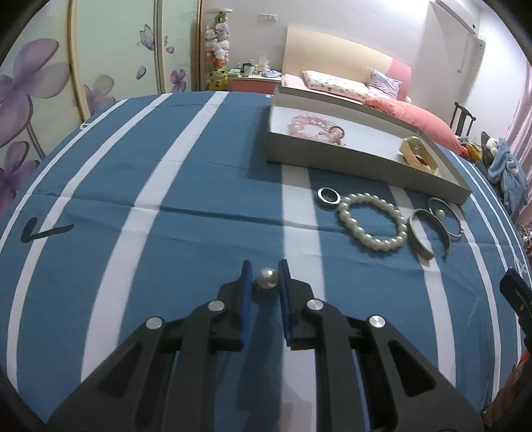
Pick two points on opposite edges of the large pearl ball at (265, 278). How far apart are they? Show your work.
Physical size ≈ 1.3 cm
Edge pixels: (264, 289), (268, 267)
Size in pixels = sqrt((268 - 264)^2 + (289 - 267)^2) = 22 px
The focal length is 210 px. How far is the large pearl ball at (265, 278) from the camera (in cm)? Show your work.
Distance from the camera = focal length * physical size / size in pixels = 210 * 1.3 / 22 = 12.4 cm
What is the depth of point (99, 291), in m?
0.102
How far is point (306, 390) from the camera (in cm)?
8.3
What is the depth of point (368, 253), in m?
0.148
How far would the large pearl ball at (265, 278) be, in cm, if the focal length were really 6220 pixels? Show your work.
Distance from the camera = focal length * physical size / size in pixels = 6220 * 1.3 / 22 = 367.5 cm
